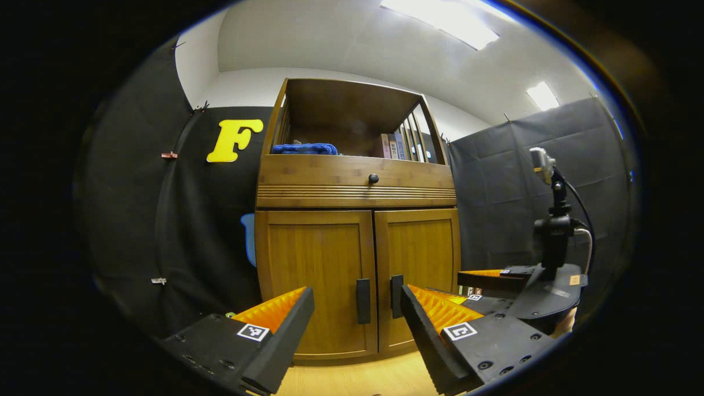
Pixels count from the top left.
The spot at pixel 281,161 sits 43.6 cm from the camera.
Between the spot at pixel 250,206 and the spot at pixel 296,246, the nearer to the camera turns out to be the spot at pixel 296,246.
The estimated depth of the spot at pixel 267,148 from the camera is 45.6 cm.
